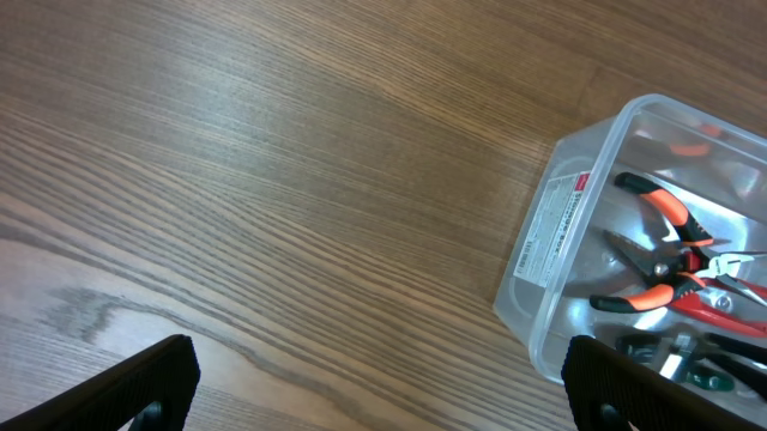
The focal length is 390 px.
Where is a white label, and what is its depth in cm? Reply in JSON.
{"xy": [563, 192], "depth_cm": 26.1}
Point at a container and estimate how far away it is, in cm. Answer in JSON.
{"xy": [704, 163], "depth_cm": 33.8}
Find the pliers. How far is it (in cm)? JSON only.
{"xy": [680, 269], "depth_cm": 32.6}
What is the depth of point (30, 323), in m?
0.30
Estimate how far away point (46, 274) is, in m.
0.30
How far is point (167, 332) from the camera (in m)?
0.31
